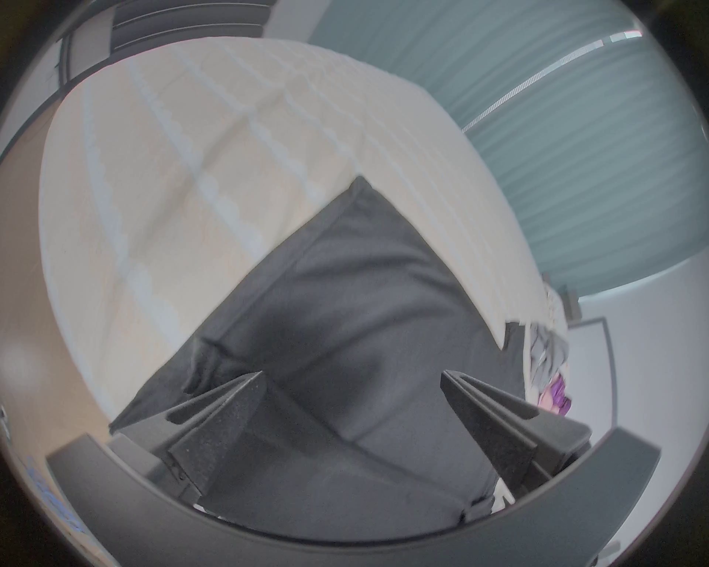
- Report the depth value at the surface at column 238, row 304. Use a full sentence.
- The surface at column 238, row 304 lies at roughly 11.1 cm from the camera.
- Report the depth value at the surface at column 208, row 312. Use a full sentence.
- The surface at column 208, row 312 lies at roughly 10.3 cm from the camera.
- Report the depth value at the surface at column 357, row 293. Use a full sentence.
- The surface at column 357, row 293 lies at roughly 16.0 cm from the camera.
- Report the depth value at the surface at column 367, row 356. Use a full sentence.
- The surface at column 367, row 356 lies at roughly 15.0 cm from the camera.
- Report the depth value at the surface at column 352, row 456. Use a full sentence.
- The surface at column 352, row 456 lies at roughly 11.8 cm from the camera.
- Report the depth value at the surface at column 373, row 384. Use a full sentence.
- The surface at column 373, row 384 lies at roughly 14.6 cm from the camera.
